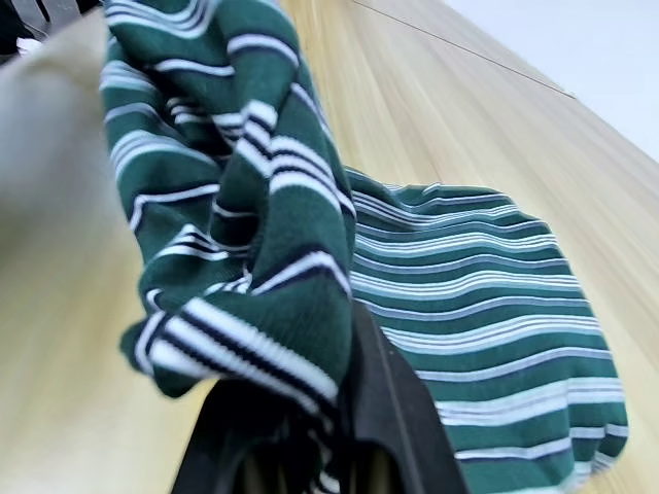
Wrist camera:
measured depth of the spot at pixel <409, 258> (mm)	207
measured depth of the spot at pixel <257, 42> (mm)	70
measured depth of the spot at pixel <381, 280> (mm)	194
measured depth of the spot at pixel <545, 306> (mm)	196
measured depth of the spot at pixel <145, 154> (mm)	85
